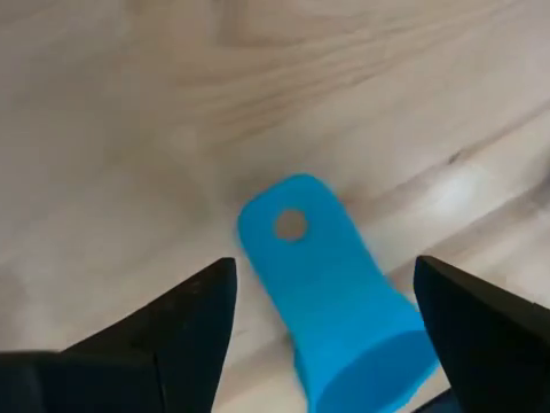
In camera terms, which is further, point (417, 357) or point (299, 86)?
point (417, 357)

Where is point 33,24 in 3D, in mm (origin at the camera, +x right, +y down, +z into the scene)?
(-49, -37, 77)

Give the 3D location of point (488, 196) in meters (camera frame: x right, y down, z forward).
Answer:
(0.100, -0.005, 0.168)

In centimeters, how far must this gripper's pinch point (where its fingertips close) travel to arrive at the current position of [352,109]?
5.1

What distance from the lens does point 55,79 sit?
83mm

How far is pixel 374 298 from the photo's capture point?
119 millimetres

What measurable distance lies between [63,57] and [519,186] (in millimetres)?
188

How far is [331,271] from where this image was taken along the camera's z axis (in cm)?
10.9

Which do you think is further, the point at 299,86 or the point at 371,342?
the point at 371,342

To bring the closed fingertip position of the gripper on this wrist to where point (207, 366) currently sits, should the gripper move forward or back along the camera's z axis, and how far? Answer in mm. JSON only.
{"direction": "back", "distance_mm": 27}

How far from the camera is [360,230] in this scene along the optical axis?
14.7 cm

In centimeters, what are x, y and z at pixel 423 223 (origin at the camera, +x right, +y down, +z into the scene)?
(6.5, 0.7, 16.0)

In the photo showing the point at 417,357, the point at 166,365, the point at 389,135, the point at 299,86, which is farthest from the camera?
the point at 417,357

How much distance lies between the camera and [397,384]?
159 mm

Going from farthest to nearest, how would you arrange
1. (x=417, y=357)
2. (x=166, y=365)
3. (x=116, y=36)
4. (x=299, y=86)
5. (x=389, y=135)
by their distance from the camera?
(x=417, y=357), (x=389, y=135), (x=299, y=86), (x=116, y=36), (x=166, y=365)

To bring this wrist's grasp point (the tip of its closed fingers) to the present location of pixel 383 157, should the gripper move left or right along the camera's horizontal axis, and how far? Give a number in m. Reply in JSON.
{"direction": "right", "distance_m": 0.024}

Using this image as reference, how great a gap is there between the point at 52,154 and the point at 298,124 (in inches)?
2.56

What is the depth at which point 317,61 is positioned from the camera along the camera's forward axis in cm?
10.2

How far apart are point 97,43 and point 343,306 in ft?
0.316

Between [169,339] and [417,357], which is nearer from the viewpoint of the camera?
[169,339]

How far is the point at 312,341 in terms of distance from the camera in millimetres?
120

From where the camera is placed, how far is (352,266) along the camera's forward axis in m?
0.111

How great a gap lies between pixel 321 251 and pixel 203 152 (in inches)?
1.72

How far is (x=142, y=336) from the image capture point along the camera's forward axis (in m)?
0.062

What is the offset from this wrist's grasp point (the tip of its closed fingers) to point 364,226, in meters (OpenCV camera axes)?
(0.021, -0.012, 0.038)

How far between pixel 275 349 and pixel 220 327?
0.300 feet

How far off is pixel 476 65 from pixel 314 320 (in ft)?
0.330
